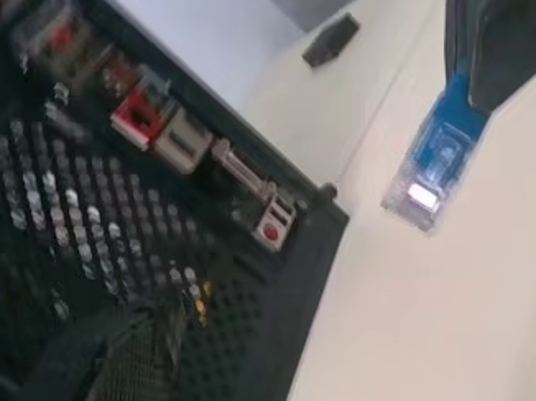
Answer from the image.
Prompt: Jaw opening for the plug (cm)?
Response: 1.1 cm

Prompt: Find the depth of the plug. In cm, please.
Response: 13.0 cm

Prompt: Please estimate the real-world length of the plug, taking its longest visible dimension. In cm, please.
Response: 2.6 cm

